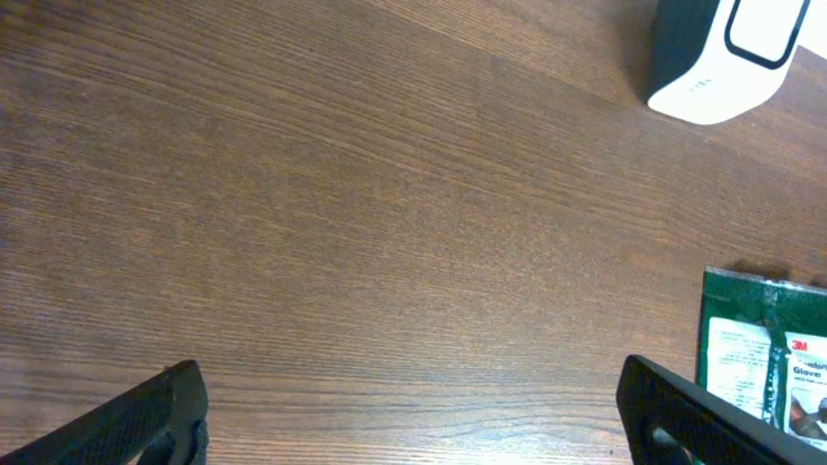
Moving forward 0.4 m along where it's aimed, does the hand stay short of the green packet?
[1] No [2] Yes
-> [1]
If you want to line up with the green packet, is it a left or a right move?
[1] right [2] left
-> [1]
